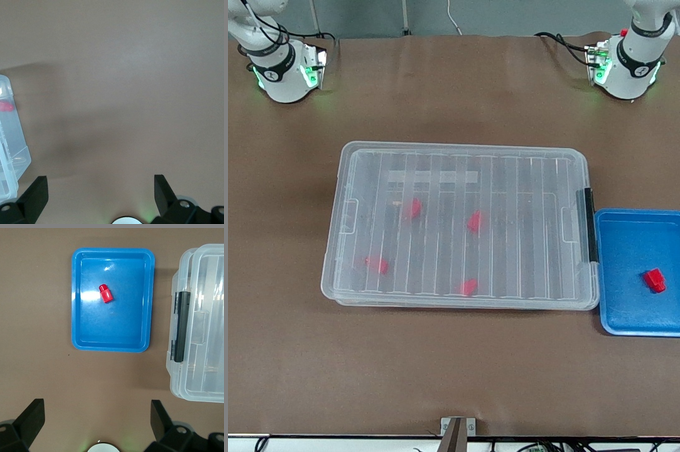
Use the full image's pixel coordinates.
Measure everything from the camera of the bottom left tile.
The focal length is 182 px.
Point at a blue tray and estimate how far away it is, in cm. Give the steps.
Pixel: (112, 347)
Endpoints: (111, 350), (113, 248)
Span in the image = √((113 − 111)² + (350 − 248)²) = 102 px
Real span ≈ 32.9 cm
Distance from the camera = focal length × real span ÷ span in the image = 182 × 32.9 ÷ 102 = 58.7 cm
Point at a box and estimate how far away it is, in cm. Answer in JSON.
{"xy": [200, 386], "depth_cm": 49.6}
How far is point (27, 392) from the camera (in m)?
0.690
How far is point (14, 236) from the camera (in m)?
0.599
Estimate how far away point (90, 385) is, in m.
0.673
